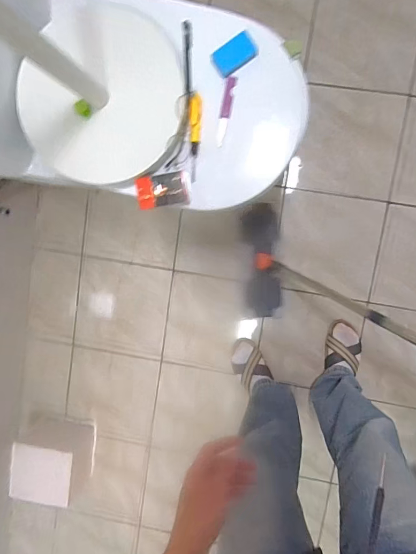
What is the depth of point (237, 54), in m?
0.613
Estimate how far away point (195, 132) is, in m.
0.632
